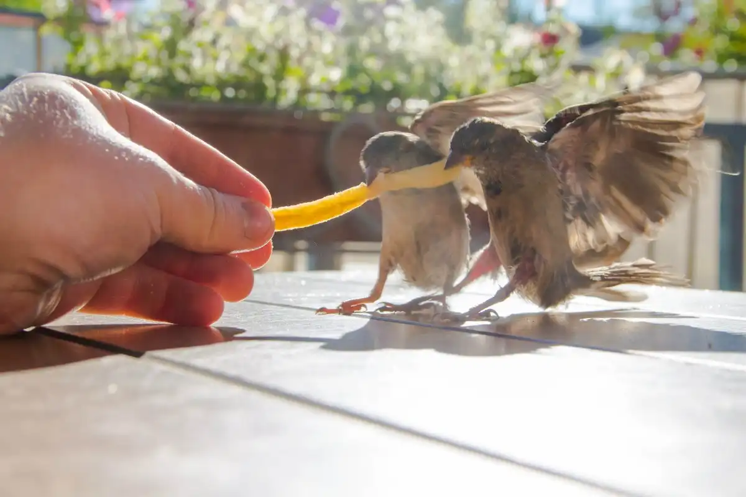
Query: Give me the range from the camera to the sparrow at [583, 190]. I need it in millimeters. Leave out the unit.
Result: 475
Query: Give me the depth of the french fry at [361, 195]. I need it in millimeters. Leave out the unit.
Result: 471
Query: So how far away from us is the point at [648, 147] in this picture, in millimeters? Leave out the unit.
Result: 456
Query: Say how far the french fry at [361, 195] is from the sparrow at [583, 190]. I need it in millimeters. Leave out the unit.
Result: 90
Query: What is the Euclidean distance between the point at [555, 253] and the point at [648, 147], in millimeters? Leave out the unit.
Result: 55
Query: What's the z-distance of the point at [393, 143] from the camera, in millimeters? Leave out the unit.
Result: 484
